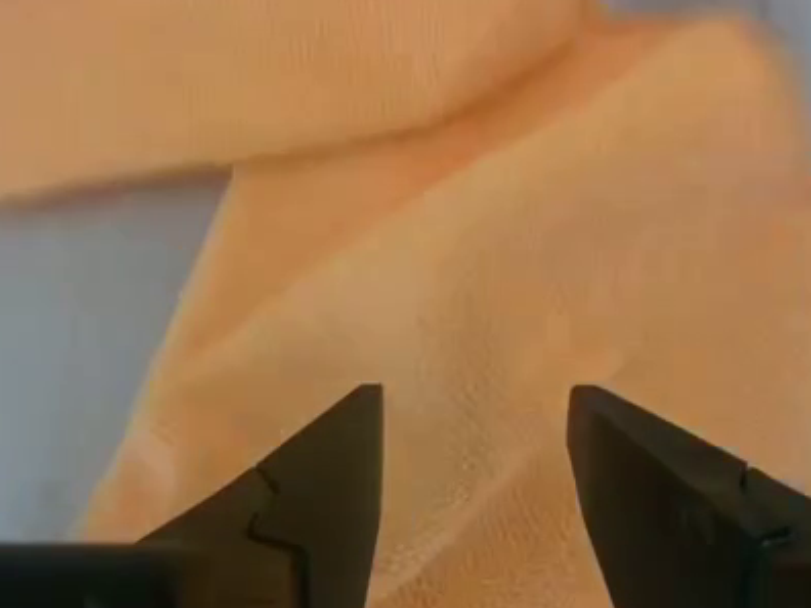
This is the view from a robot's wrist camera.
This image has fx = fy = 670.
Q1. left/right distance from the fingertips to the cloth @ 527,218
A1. 0.014 m right.

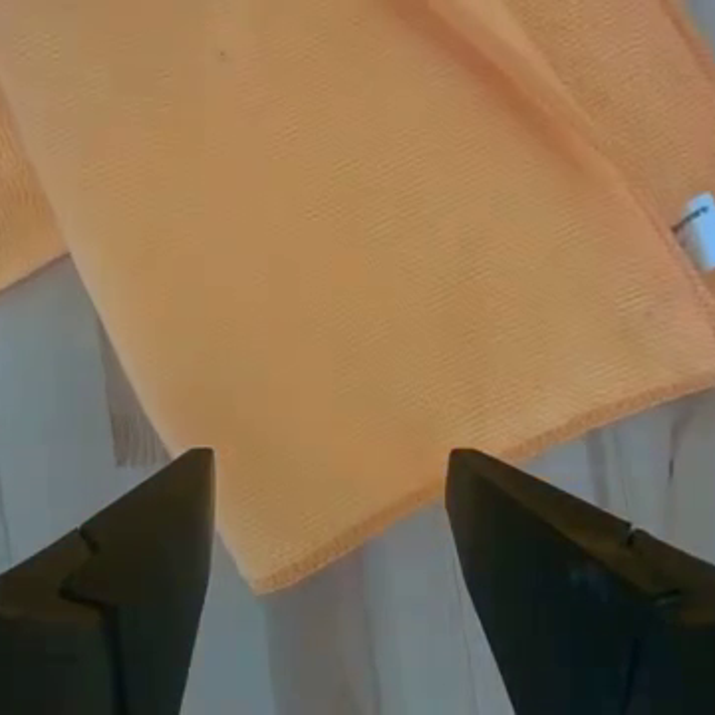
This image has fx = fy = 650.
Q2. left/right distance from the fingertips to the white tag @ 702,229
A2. 0.120 m right.

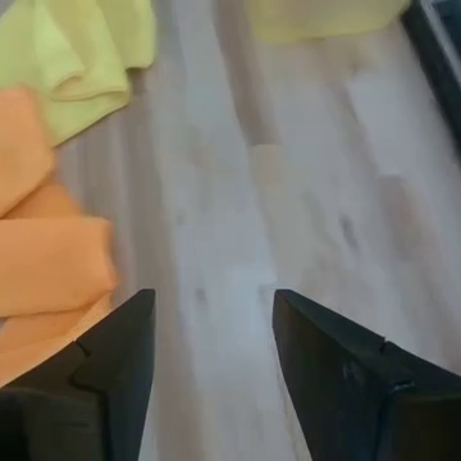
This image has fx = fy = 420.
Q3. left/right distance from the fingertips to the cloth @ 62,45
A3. 0.136 m left.

